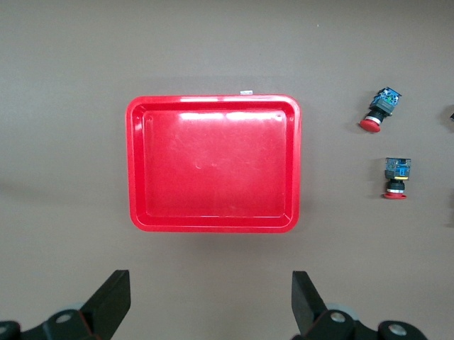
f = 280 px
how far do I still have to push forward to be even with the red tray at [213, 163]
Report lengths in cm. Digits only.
41.0
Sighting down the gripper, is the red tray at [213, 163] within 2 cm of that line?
no
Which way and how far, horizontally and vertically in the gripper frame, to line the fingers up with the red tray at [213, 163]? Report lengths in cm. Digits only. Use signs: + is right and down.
(-2.4, -4.5)
